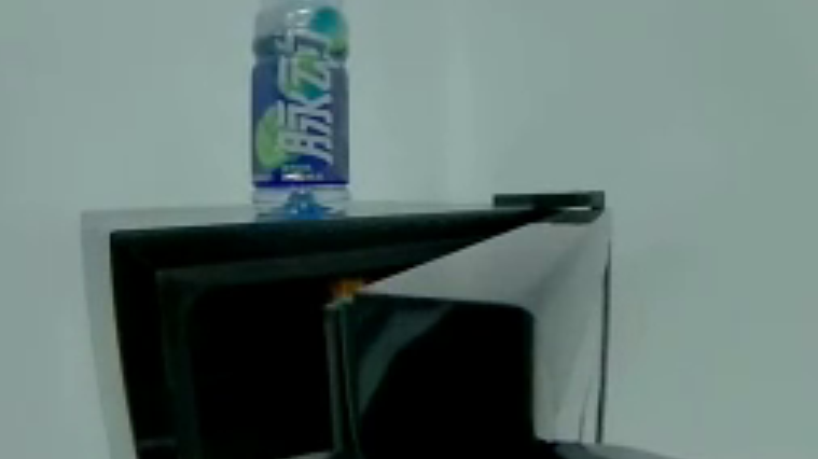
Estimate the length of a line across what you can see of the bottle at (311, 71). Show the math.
True size ≈ 6.8 cm
Edges: (250, 71), (347, 71)
Apparent size = 347 - 250 = 97 px
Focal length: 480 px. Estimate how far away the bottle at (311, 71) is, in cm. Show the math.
Depth = focal length * true size / apparent size = 480 * 6.8 / 97 = 33.6 cm
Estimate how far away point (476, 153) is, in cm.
91.3
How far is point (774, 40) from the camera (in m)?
0.645
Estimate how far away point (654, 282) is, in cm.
75.5
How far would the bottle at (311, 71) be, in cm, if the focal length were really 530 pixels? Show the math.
Depth = focal length * true size / apparent size = 530 * 6.8 / 97 = 37.2 cm
